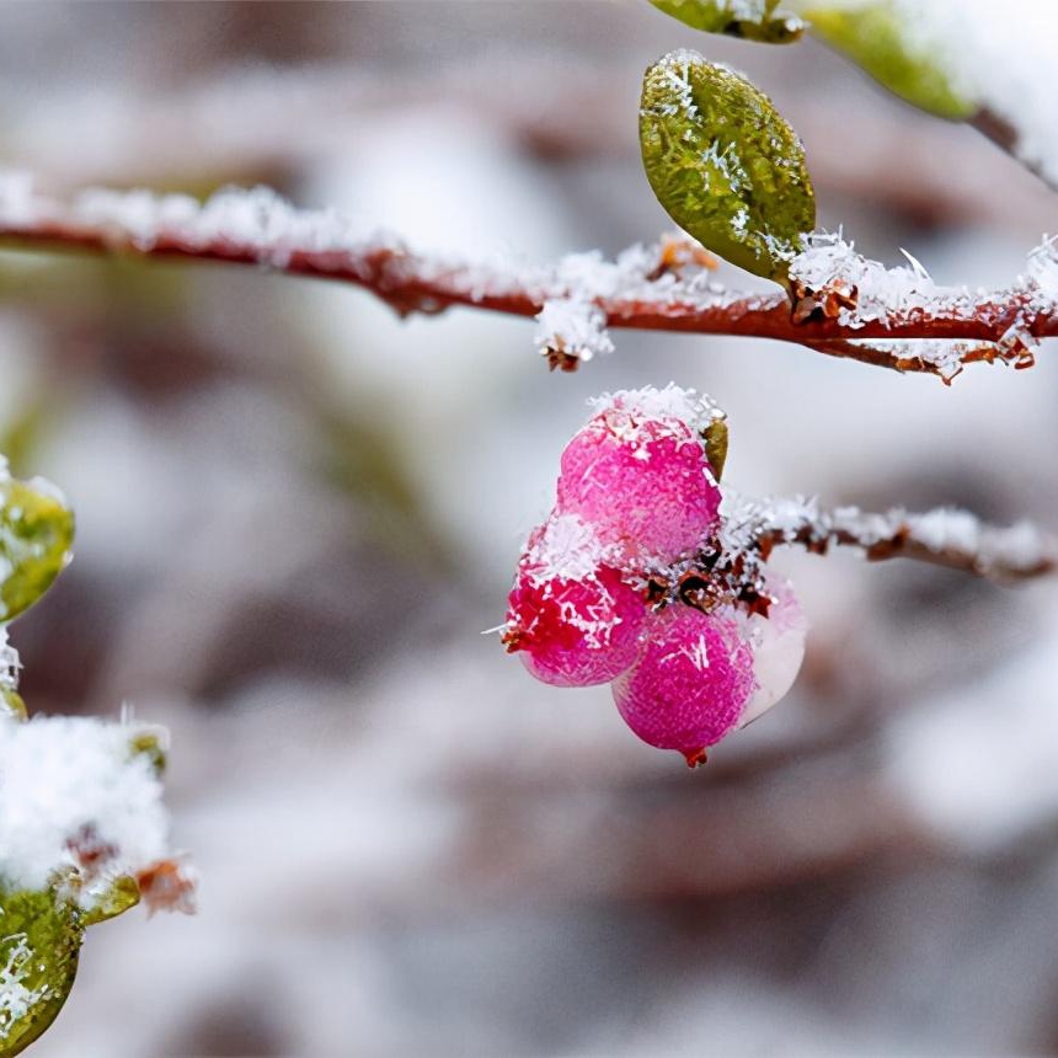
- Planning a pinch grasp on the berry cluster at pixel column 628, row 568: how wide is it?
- 1.6 cm
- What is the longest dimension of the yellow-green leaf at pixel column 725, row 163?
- 1.3 cm
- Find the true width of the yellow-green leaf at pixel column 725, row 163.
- 0.8 cm
